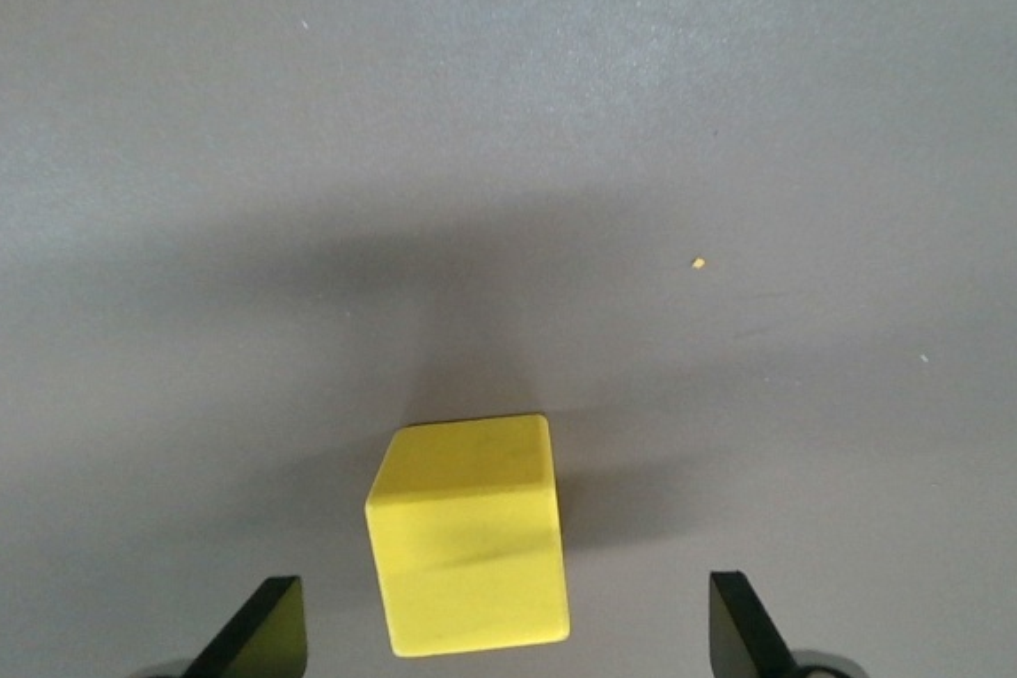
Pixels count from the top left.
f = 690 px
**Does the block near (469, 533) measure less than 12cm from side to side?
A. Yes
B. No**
A. Yes

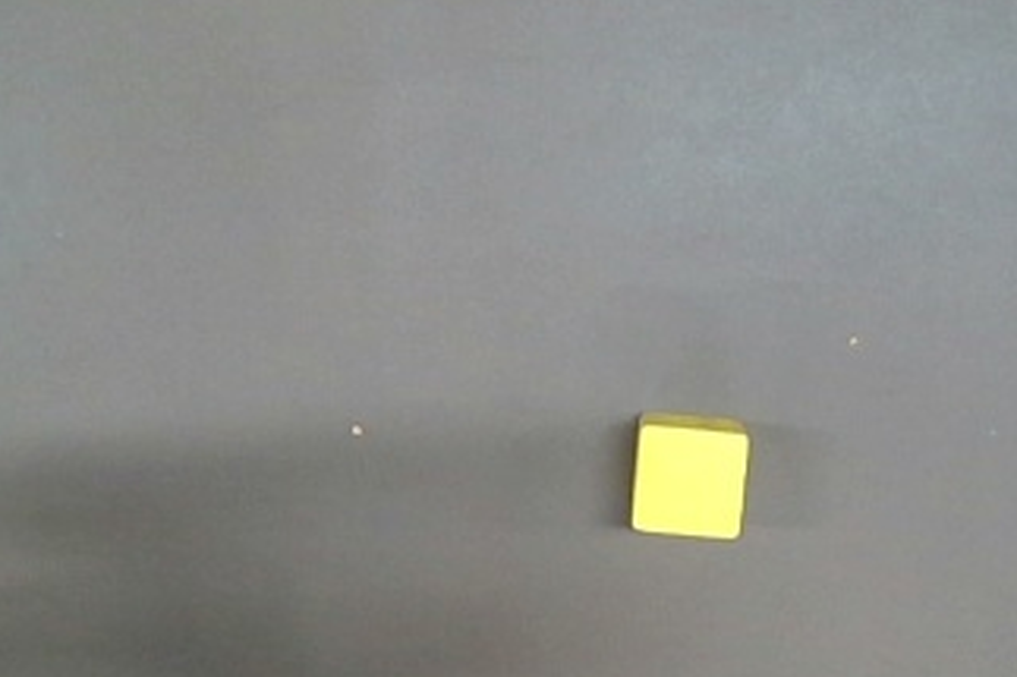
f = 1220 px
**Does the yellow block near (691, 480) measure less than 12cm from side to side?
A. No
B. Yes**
B. Yes

